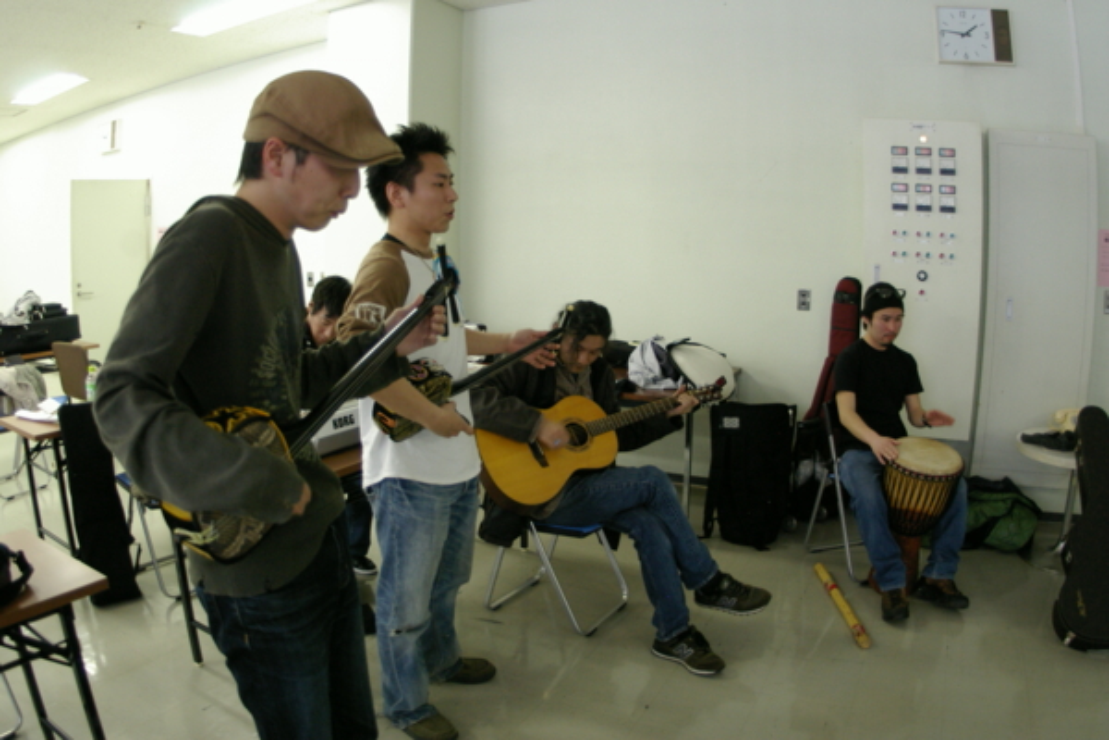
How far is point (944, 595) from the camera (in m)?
2.991
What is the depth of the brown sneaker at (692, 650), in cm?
261.9
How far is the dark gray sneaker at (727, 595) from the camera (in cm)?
268.0
